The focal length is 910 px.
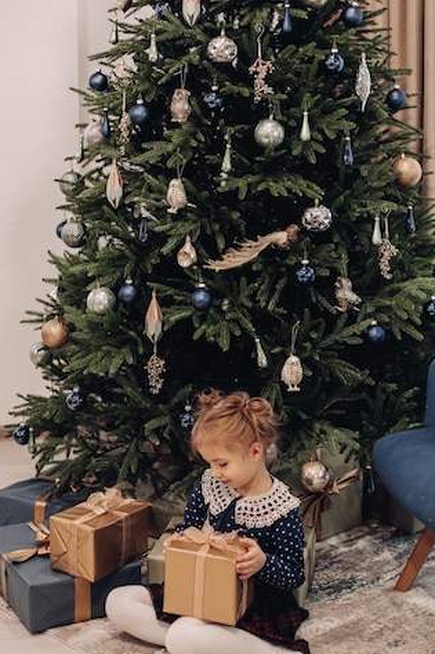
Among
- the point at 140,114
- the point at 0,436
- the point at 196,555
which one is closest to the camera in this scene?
the point at 196,555

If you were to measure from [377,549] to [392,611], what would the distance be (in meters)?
0.36

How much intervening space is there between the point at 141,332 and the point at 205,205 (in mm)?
385

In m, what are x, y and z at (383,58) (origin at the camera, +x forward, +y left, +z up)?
(2.86, -0.52, 0.84)

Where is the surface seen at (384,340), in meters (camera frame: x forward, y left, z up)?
(2.57, -0.47, -0.04)

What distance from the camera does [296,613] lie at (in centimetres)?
206

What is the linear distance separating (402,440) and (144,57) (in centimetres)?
118

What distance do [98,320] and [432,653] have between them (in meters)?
1.14

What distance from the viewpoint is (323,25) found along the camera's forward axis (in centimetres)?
240

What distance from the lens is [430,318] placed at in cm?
257

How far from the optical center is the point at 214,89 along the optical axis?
7.42ft

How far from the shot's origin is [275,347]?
7.73 ft

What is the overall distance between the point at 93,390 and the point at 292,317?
604 mm

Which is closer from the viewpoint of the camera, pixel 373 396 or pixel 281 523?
pixel 281 523

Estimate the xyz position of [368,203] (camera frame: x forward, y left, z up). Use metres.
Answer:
(2.36, -0.39, 0.32)

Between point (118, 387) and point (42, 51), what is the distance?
1.47 meters

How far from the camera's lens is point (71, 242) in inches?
102

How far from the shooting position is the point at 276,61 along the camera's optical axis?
2.27 meters

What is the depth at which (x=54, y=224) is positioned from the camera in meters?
3.44

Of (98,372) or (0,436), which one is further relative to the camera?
(0,436)

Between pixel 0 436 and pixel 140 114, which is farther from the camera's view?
pixel 0 436

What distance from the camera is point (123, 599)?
2.10m

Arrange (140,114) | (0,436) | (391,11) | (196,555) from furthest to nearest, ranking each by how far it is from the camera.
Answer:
(0,436), (391,11), (140,114), (196,555)
